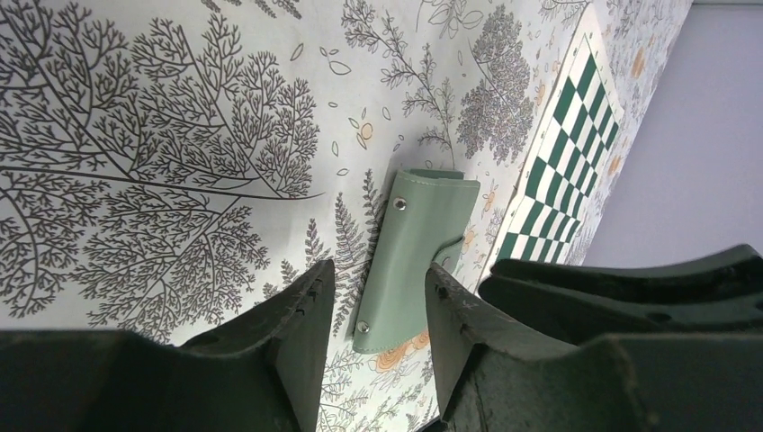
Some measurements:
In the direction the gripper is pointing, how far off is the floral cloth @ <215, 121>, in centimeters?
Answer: 1.9 centimeters forward.
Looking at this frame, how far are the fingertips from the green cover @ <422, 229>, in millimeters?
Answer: Approximately 64 millimeters.
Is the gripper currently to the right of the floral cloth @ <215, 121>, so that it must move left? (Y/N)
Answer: Y
